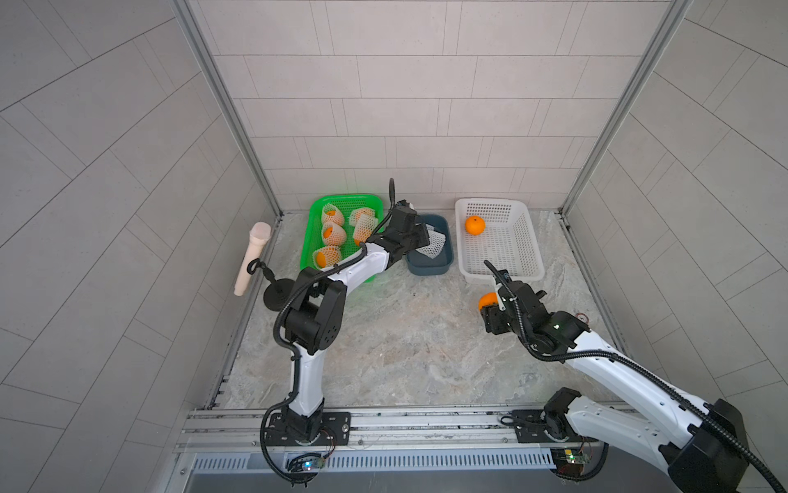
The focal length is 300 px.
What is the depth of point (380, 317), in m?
0.939
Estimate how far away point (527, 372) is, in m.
0.833
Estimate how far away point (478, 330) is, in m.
0.909
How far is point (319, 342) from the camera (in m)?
0.518
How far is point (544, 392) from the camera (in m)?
0.800
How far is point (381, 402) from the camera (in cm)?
78.5
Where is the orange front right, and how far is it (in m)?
(475, 225), 1.122 m
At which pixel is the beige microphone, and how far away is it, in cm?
(259, 232), 76.3 cm
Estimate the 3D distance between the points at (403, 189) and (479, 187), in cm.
30.0
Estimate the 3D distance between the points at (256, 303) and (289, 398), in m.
0.435
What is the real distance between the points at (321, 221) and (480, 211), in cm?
60.0
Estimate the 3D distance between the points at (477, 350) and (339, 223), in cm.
64.2
